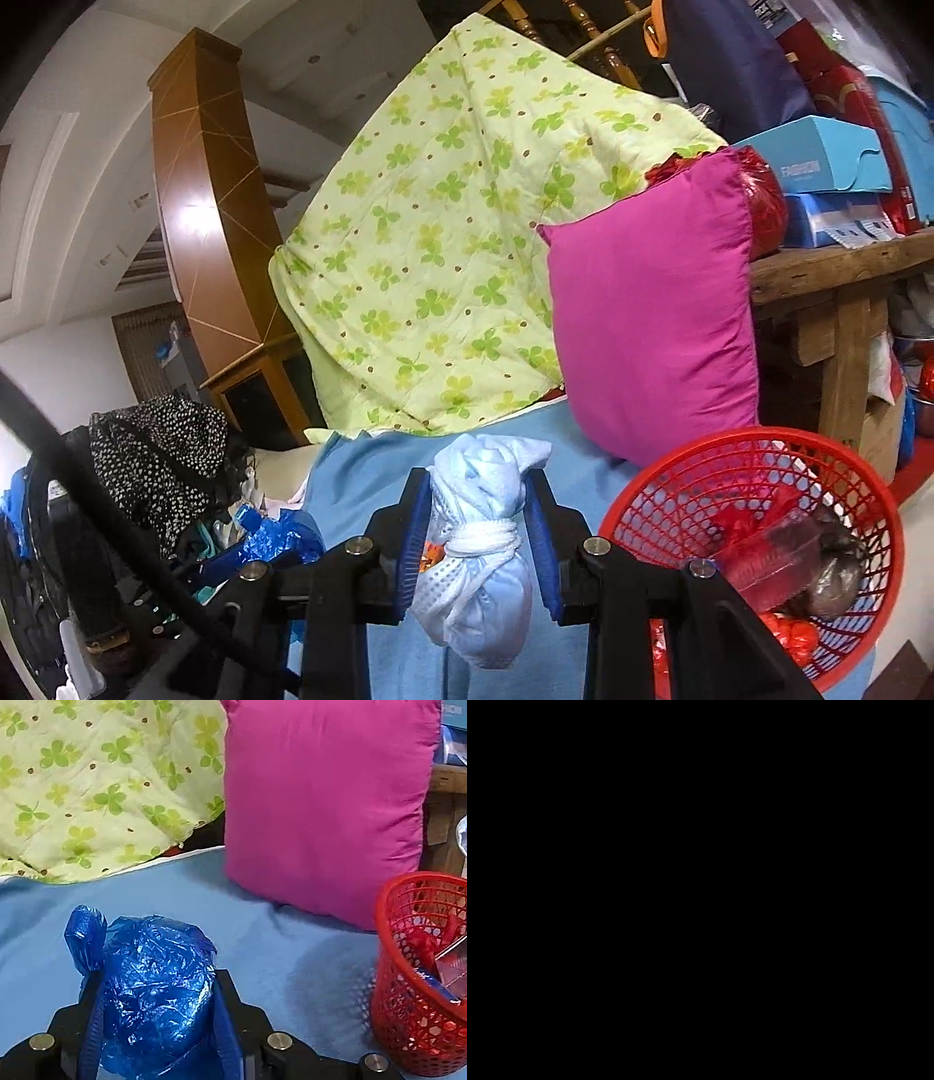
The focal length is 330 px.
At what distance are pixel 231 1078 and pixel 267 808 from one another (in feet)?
1.542

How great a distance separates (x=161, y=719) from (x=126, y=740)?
16.6 cm

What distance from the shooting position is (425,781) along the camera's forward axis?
0.369 m

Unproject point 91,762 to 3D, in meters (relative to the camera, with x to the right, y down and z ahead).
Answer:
(-0.425, -0.402, 0.906)

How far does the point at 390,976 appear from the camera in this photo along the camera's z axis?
280 millimetres

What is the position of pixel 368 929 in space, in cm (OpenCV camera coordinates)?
(21.7, 6.0, 49.2)

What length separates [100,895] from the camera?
684 mm

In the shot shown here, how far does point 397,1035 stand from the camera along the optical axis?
0.286 meters

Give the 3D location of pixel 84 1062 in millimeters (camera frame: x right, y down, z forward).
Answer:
(-34, 43, 67)

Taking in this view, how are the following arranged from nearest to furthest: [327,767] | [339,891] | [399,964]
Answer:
[399,964]
[327,767]
[339,891]

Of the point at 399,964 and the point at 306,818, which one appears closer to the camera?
the point at 399,964

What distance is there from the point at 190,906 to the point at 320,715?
0.397 metres

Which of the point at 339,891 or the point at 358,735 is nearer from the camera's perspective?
the point at 358,735

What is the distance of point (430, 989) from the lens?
0.221 metres

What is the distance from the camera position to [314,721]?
1.402 feet

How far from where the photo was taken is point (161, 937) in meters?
0.117

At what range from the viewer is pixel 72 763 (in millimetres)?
885

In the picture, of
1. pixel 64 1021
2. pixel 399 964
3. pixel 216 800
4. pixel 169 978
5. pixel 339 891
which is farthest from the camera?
pixel 216 800

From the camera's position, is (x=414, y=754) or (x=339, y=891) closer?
(x=414, y=754)

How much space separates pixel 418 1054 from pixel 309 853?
12.19 inches

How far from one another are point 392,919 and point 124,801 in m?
0.810

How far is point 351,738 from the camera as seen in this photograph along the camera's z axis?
396 mm

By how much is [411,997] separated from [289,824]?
12.25 inches
